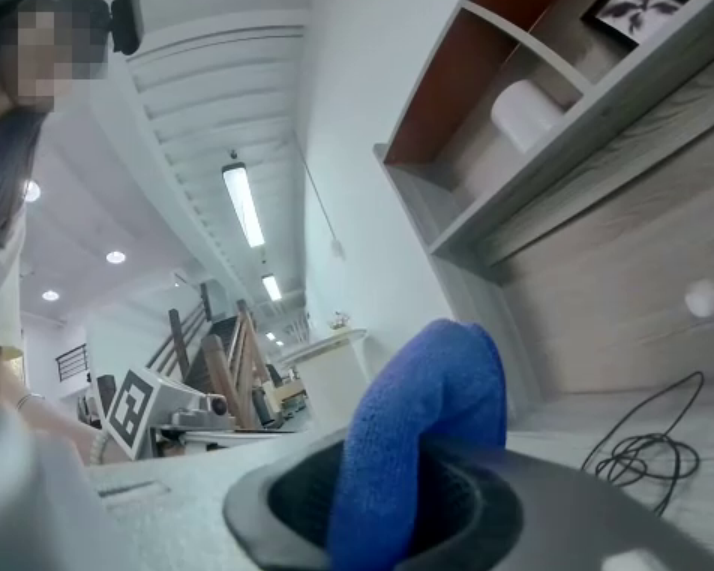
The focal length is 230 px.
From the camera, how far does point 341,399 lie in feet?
3.045

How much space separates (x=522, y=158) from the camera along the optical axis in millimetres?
187

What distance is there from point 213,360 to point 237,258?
71.67 inches

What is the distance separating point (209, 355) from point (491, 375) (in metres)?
2.365

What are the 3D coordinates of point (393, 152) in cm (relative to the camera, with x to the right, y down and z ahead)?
(6.7, -26.4, 41.3)

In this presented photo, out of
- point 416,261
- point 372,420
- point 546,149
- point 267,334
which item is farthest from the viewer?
point 267,334

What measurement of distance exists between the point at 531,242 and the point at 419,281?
47.3cm

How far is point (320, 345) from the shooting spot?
91.1 centimetres

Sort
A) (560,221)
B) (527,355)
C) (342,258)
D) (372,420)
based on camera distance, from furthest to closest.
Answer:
(342,258), (527,355), (560,221), (372,420)

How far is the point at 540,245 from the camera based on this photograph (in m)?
0.300

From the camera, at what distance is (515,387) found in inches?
12.58

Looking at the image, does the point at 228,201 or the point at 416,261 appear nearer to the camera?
the point at 416,261

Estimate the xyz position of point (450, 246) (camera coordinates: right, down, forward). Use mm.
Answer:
(162, -71, 373)

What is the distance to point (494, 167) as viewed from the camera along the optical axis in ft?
1.124

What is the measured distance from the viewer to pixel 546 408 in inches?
10.83

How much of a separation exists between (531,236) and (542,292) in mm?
101

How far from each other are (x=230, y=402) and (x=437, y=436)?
231.0 cm

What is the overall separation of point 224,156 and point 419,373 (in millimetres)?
2441

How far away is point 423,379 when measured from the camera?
3.20 inches

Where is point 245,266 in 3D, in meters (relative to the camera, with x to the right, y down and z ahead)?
(-1.789, -0.333, 3.491)

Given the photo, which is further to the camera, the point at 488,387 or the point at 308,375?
the point at 308,375

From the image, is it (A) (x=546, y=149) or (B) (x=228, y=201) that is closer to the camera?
(A) (x=546, y=149)

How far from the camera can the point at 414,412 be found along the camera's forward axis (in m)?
0.073
